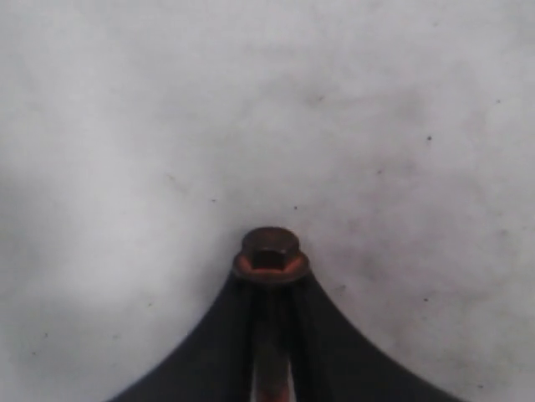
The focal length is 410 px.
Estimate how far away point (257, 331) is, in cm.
10.6
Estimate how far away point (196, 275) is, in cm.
11.9
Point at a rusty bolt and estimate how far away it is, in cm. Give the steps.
Location: (270, 259)
Endpoints: (236, 255), (305, 255)
Apparent size = 305 - 236 = 69 px
Real size ≈ 1.9 cm
Distance from the camera = focal length · real size / apparent size = 410 · 1.9 / 69 = 11.3 cm
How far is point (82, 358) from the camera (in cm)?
12.3
